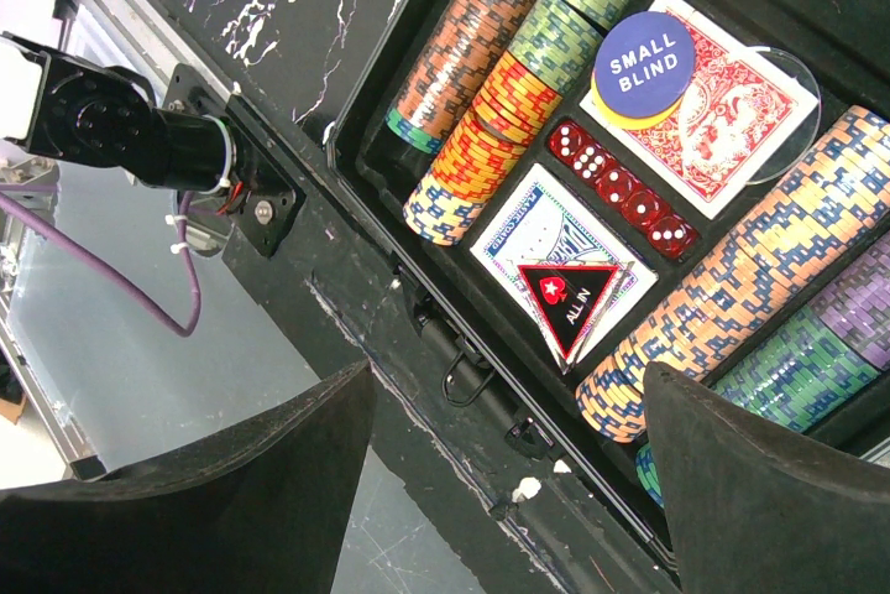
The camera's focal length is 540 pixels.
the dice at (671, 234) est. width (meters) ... 0.020
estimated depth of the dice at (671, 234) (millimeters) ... 261
